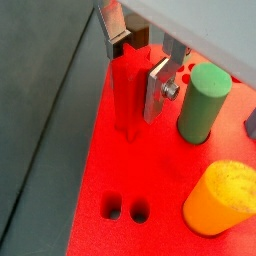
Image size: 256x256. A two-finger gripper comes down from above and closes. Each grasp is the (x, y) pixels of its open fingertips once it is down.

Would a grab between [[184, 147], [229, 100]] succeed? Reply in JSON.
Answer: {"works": true}

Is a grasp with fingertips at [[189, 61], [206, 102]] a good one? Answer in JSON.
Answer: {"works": false, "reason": "finger_hits_object"}

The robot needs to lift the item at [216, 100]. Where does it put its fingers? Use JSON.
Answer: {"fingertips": [[172, 99], [230, 126]]}

